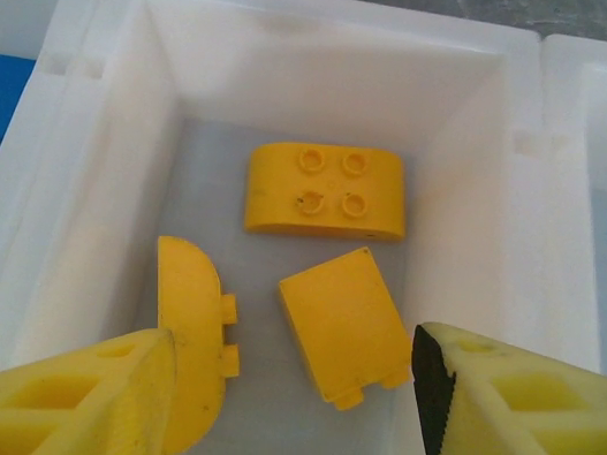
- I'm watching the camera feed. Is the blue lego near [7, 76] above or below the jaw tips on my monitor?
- above
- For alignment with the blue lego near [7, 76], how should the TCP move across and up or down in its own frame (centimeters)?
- left 10.2 centimeters and up 3.6 centimeters
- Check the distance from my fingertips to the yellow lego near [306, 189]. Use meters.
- 0.077 meters
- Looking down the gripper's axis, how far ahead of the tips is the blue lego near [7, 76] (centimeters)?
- 9.0 centimeters
